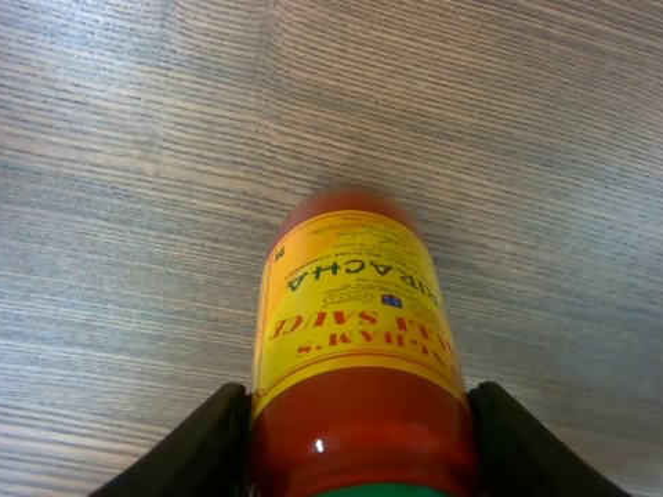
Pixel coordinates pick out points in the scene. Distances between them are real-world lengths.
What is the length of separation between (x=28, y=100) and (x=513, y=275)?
220 mm

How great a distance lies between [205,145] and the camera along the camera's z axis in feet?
0.622

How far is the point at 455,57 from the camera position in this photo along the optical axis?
7.03 inches

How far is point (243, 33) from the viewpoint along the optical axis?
17.6cm

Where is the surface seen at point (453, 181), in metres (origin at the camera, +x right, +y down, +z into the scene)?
(0.054, -0.030, 0.195)

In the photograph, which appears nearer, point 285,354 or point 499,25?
point 285,354

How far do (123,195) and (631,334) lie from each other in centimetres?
25.5

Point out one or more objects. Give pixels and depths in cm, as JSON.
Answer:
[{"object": "sauce bottle", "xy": [355, 345], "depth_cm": 9.2}]

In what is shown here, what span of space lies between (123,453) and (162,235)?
12.4cm

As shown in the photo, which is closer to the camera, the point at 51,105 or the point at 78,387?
the point at 51,105

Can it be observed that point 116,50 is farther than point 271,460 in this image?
Yes

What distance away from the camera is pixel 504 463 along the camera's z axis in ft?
0.196

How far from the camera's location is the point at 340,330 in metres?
0.095

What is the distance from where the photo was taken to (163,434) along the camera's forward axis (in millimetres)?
237

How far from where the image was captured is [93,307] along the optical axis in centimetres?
21.2

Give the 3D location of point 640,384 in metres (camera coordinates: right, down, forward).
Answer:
(0.170, 0.075, 0.233)

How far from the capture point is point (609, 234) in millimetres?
204

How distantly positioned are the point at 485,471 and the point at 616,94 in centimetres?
18.5
